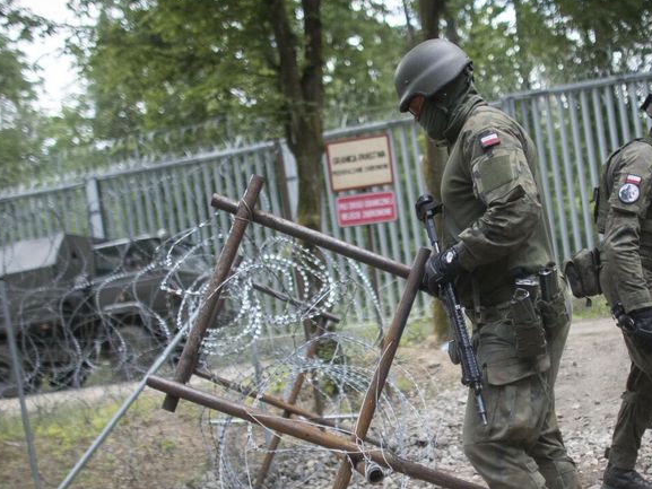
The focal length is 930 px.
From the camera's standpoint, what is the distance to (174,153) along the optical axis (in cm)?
1234

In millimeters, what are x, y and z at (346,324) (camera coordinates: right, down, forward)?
(180, 694, 8054)

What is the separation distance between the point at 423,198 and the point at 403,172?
7.85 m

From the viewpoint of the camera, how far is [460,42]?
16618 millimetres

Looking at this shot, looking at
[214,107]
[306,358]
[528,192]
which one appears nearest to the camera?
[528,192]

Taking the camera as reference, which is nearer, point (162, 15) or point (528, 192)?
point (528, 192)

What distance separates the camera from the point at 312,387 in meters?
6.41

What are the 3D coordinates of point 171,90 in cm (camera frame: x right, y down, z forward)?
(-251, -251, 1614)

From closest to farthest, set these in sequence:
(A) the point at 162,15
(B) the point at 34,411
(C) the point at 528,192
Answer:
1. (C) the point at 528,192
2. (B) the point at 34,411
3. (A) the point at 162,15

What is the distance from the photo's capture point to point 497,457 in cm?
327

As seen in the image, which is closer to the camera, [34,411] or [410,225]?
[34,411]

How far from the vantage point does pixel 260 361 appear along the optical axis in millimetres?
6272

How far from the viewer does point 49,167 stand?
12.7 meters

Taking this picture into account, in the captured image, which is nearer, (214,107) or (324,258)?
(324,258)

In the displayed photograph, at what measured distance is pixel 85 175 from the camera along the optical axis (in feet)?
41.4

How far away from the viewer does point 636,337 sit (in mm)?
3687

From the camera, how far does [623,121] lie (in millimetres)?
10482

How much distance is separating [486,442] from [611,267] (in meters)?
0.97

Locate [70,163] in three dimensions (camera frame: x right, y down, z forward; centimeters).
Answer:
(-334, -105, 1303)

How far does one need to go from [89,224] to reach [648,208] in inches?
383

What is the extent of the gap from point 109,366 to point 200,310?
10.8 ft

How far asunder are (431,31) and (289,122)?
155 centimetres

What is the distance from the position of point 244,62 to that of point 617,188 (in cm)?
686
